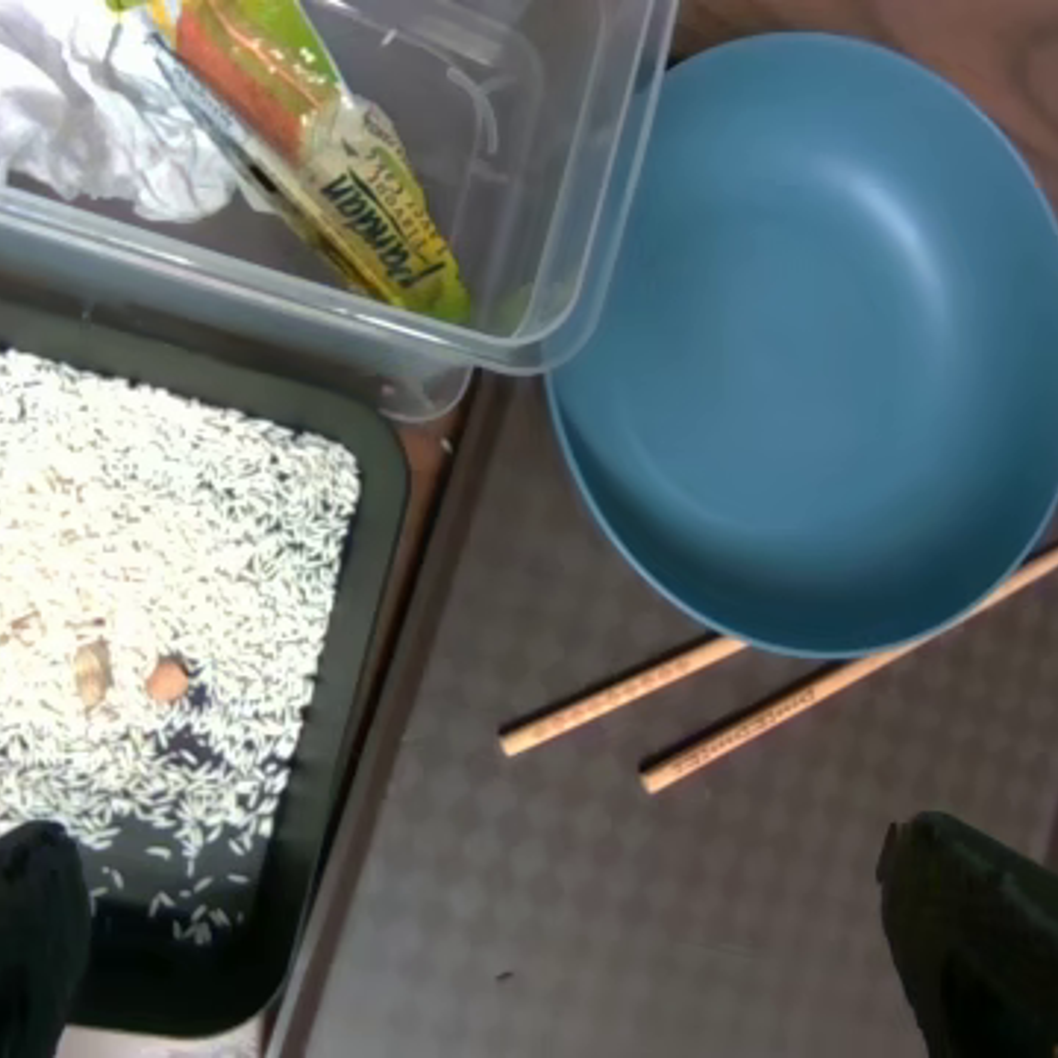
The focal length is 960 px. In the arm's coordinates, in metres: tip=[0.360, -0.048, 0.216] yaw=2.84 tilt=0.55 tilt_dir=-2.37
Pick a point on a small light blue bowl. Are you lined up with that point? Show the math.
Small light blue bowl: pixel (818, 392)
Spot straight below the gripper: (280, 652)
Offset right in the image ≈ 0.196 m
Offset up in the image ≈ 0.093 m
Image right, in the arm's axes = (cos(yaw), sin(yaw)) = (cos(2.84), sin(2.84)) = (-0.955, 0.297)
Image up, in the arm's axes = (-sin(yaw), cos(yaw)) = (-0.297, -0.955)
Move = offset right × image right + offset up × image up = 0.196 × (-0.955, 0.297) + 0.093 × (-0.297, -0.955) = (-0.215, -0.031) m
Target = tip + move = (0.360, -0.048) + (-0.215, -0.031) = (0.145, -0.079) m
Distance to move = √((-0.215)² + (-0.031)²) = 0.217 m
Lined up (within 0.02 m)? 0.217 ≥ 0.02, so no
